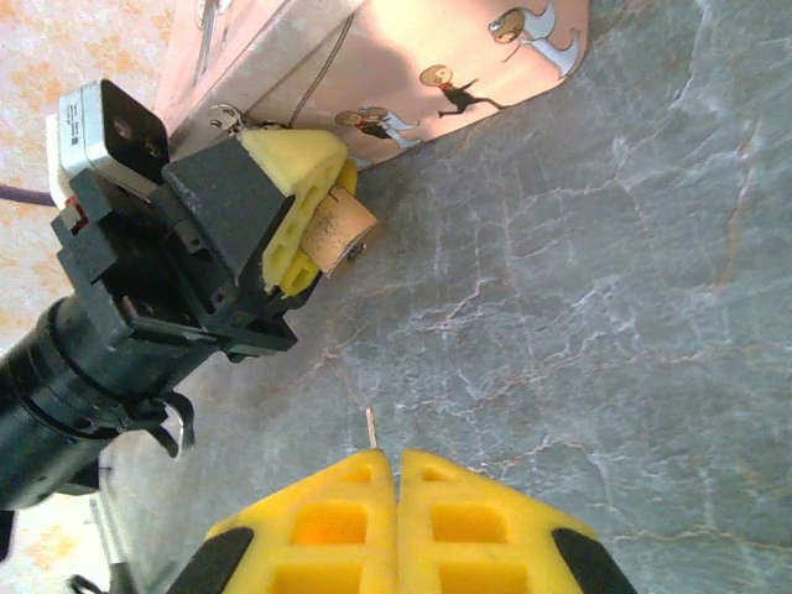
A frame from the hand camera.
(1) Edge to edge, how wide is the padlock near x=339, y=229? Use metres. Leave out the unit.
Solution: 0.028
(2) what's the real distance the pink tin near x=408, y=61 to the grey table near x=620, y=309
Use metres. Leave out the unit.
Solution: 0.103
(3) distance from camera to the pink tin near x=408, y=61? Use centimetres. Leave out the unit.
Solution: 15.9
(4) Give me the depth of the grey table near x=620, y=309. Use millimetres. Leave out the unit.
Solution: 133
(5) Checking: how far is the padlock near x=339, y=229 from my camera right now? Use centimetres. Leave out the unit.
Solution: 18.6
